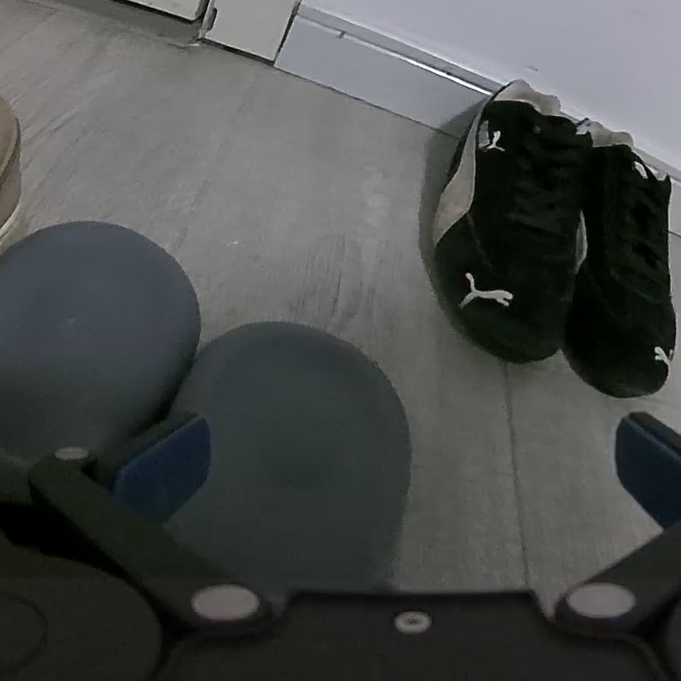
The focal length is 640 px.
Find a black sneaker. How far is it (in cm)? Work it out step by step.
Position in the image: (506, 223)
Opposite edges: (437, 211), (579, 229)
Apparent size = √((579 - 437)² + (229 - 211)²) = 143 px
Actual size ≈ 10.5 cm
Depth = focal length · actual size / apparent size = 640 · 10.5 / 143 = 47.0 cm
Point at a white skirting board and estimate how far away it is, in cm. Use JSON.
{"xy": [334, 52], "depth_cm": 53.6}
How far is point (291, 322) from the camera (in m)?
0.310
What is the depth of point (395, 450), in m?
0.284
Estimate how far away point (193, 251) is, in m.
0.346
